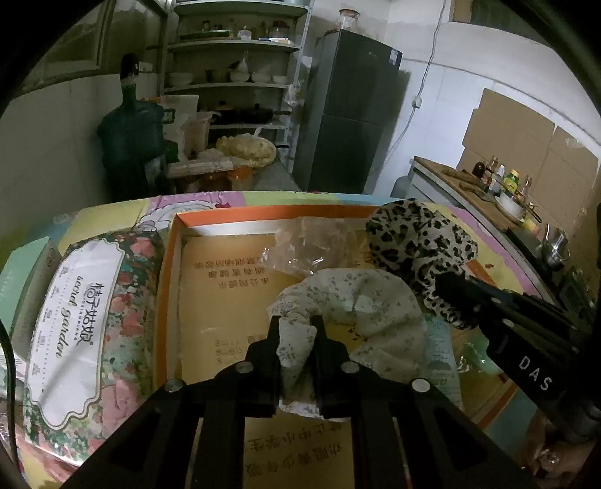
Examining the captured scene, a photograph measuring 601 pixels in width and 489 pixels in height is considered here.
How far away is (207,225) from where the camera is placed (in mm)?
189

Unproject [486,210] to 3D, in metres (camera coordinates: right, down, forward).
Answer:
(0.747, -0.206, 0.672)

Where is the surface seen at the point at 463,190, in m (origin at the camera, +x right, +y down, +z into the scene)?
(0.686, -0.296, 0.748)

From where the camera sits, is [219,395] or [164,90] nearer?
[219,395]

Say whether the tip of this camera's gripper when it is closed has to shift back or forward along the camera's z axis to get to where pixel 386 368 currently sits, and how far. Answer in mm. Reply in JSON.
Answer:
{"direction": "back", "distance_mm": 29}

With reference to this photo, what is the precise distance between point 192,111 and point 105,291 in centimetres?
114.8

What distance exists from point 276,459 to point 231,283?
125 millimetres

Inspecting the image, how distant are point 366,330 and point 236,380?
0.079 meters

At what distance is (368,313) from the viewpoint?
12.1 cm

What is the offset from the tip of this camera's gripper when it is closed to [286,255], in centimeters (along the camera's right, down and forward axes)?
(-0.8, -3.9, 3.5)

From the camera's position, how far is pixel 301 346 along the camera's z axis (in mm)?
89

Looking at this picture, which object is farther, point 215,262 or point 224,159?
point 224,159

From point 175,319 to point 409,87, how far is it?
7.118 ft

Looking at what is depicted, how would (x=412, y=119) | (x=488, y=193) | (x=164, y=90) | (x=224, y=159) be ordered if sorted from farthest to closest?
(x=412, y=119), (x=164, y=90), (x=488, y=193), (x=224, y=159)

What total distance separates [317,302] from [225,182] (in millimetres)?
781

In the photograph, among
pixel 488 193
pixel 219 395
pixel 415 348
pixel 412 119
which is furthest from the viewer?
pixel 412 119

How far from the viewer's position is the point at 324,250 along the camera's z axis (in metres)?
0.160

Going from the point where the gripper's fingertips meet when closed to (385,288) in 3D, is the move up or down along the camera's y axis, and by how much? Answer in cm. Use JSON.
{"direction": "up", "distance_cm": 2.0}

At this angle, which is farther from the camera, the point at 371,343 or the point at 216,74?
the point at 216,74

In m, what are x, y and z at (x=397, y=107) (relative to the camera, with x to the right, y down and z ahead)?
(0.842, -1.313, 1.507)

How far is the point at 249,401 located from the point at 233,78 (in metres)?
1.826

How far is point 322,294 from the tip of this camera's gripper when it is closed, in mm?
21

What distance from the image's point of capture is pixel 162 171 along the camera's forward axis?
68.5 cm

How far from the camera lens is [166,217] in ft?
0.722

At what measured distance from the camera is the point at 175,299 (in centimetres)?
14.3

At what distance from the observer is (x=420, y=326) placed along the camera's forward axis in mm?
110

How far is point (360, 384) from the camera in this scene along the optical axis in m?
0.066
